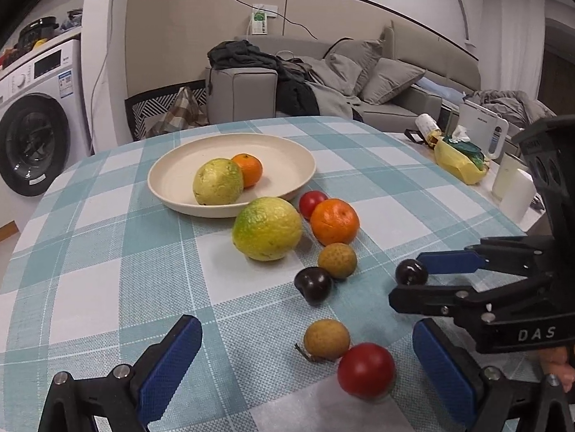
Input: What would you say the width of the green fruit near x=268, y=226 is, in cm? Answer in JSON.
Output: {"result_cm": 4.9}
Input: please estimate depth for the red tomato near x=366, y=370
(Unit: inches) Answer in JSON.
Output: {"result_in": 4.5}
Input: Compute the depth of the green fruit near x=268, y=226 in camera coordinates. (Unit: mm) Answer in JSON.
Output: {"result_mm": 171}
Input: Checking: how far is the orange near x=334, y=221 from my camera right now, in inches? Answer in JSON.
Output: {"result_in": 7.8}
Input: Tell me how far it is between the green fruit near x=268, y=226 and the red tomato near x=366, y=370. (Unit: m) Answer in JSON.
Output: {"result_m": 0.110}
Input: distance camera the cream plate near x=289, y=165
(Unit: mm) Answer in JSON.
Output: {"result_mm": 319}
